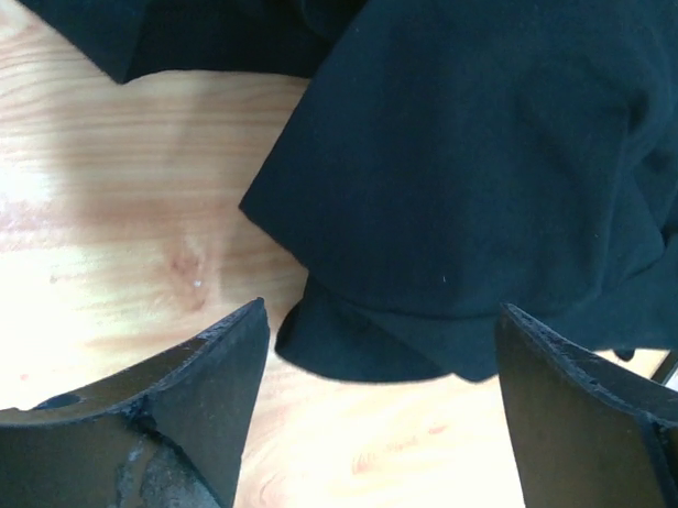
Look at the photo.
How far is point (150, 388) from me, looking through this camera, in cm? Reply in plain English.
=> Relative to the camera, point (150, 388) sits at a depth of 8.2 cm.
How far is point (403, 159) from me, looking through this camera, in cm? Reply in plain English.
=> Relative to the camera, point (403, 159) sits at a depth of 16.4 cm.
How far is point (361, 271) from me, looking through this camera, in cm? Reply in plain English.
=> Relative to the camera, point (361, 271) sits at a depth of 17.3 cm.
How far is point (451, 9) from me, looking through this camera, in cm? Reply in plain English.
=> Relative to the camera, point (451, 9) sits at a depth of 15.5 cm.
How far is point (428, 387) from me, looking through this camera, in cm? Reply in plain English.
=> Relative to the camera, point (428, 387) sits at a depth of 27.6 cm.
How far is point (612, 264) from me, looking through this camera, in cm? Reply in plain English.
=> Relative to the camera, point (612, 264) sits at a depth of 20.5 cm.
